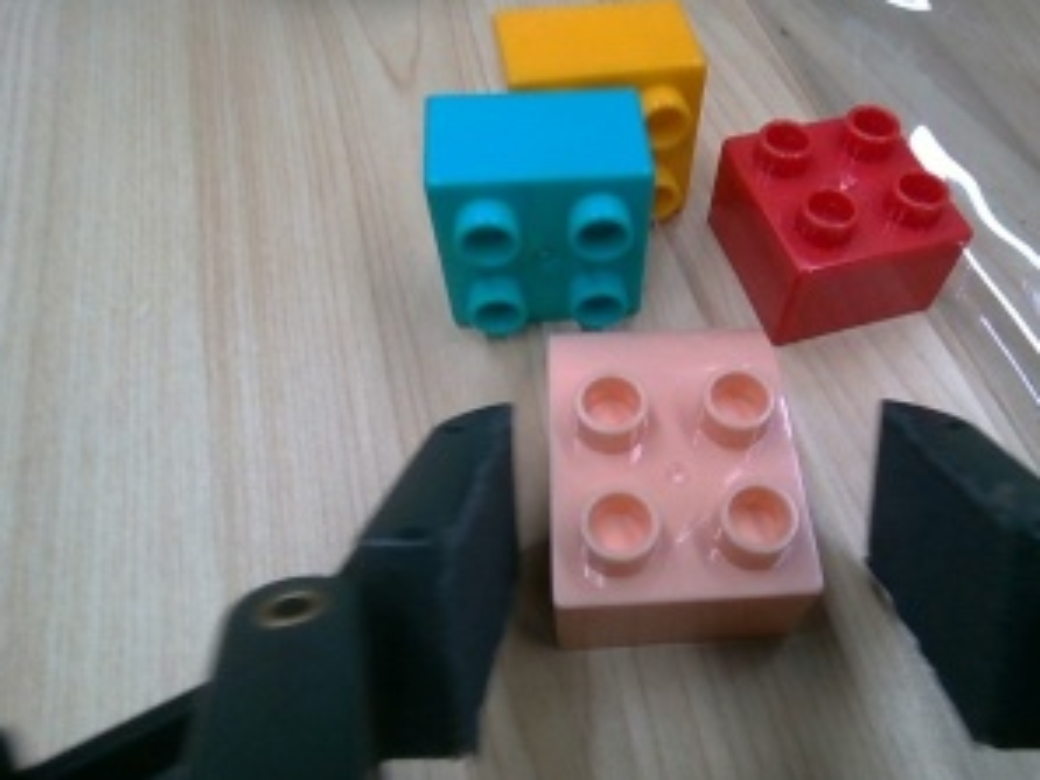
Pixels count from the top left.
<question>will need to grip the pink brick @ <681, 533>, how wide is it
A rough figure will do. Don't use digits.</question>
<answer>Twenty-seven millimetres.</answer>
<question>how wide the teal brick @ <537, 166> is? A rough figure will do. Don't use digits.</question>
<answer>Thirty millimetres.</answer>
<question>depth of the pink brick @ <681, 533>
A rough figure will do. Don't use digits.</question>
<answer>Eighty-four millimetres.</answer>
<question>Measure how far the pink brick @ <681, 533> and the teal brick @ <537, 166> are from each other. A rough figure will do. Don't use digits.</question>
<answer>Fifty-three millimetres.</answer>
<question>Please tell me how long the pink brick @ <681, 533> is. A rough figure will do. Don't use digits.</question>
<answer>Forty millimetres.</answer>
